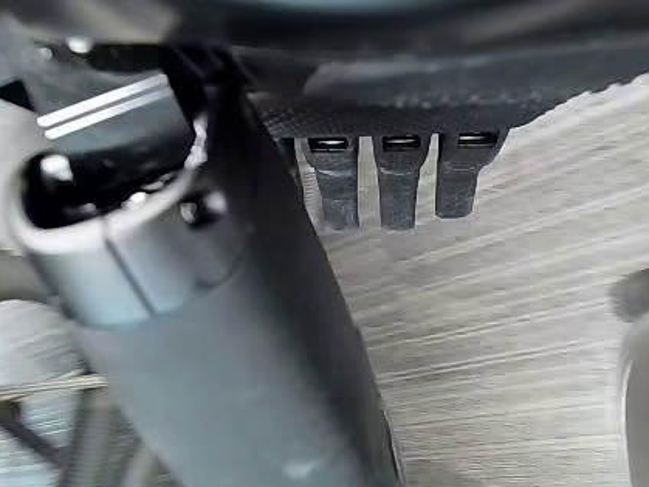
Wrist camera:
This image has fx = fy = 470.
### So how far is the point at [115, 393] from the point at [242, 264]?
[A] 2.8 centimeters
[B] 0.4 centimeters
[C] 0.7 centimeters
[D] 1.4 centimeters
A

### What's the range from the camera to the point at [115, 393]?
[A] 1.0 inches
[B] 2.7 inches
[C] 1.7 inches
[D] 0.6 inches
B

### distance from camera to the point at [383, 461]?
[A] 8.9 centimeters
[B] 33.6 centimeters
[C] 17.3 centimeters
A

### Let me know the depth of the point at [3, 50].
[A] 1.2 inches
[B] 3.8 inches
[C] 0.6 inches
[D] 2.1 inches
D

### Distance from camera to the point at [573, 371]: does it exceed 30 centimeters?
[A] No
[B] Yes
B

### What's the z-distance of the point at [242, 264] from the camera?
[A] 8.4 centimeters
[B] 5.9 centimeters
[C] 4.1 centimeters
B

